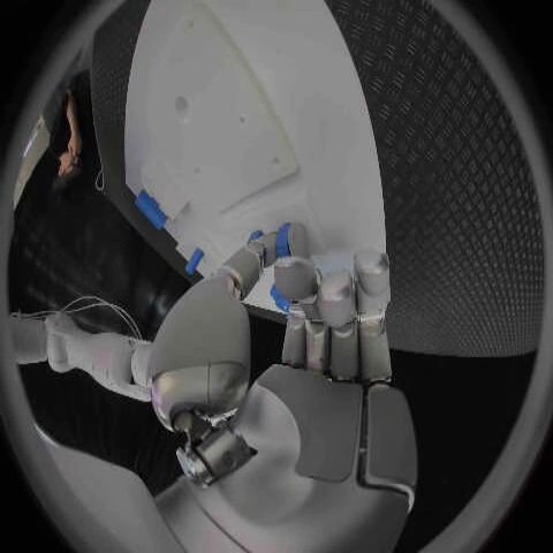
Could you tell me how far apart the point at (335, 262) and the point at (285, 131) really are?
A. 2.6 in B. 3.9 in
B
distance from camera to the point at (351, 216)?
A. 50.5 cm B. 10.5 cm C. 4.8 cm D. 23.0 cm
B
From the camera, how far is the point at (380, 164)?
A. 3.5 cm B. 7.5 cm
B
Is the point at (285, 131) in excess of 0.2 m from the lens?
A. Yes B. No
B
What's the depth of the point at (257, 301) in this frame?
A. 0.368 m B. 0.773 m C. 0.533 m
A
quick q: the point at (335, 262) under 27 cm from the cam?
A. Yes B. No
A
